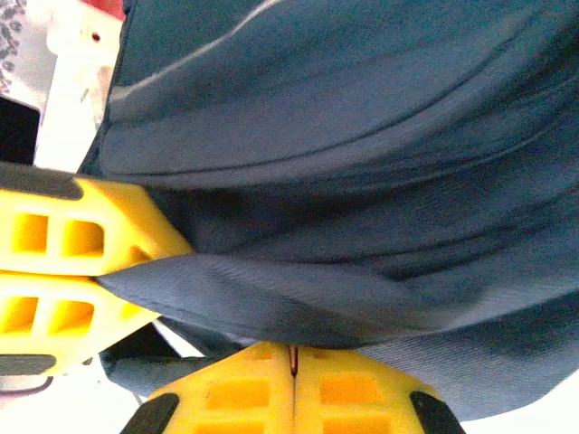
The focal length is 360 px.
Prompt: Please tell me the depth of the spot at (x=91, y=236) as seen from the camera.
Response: 0.101 meters, roughly.

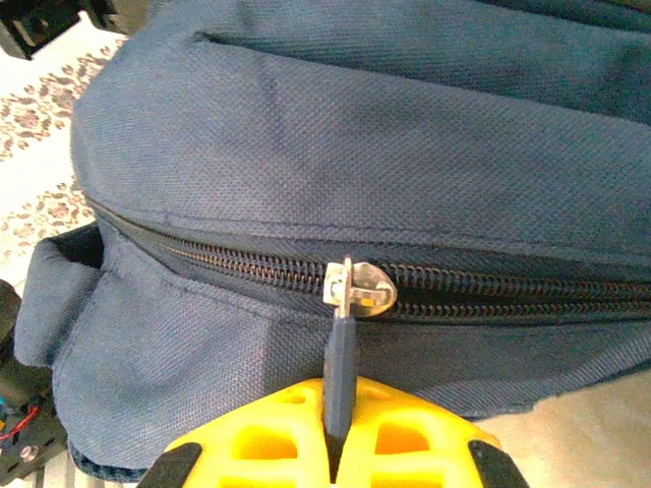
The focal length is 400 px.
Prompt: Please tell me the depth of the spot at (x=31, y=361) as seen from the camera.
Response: 0.142 meters, roughly.

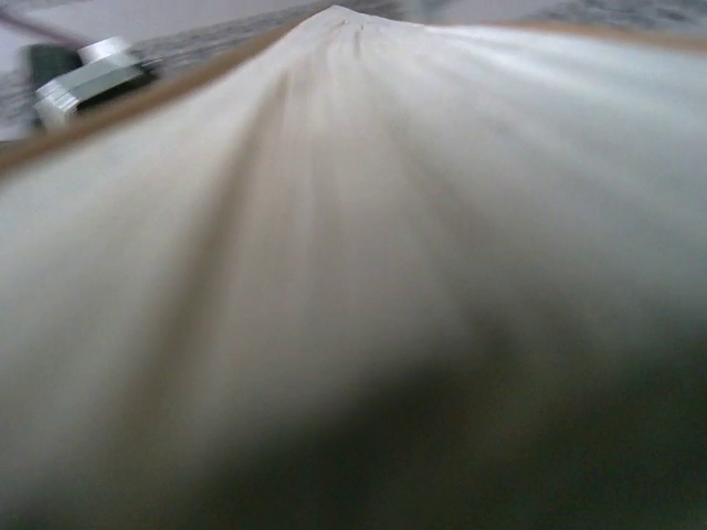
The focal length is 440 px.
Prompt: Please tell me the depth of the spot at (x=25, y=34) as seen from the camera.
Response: 0.529 meters, roughly.

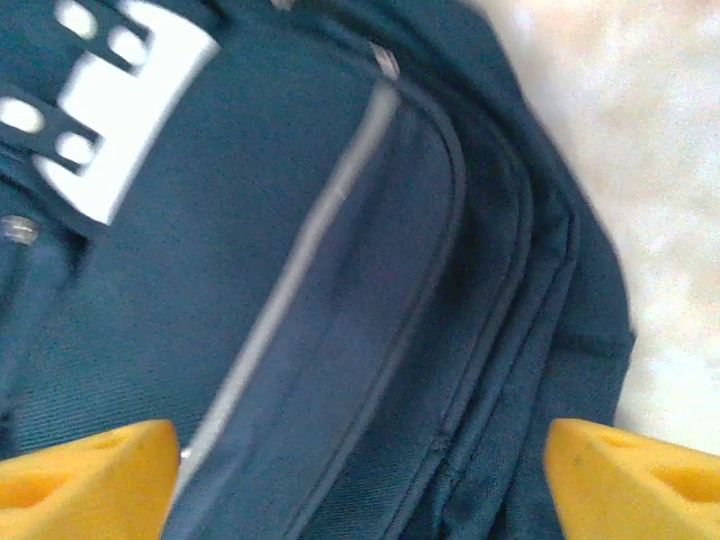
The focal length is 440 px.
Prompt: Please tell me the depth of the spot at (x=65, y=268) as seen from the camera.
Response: 0.221 meters, roughly.

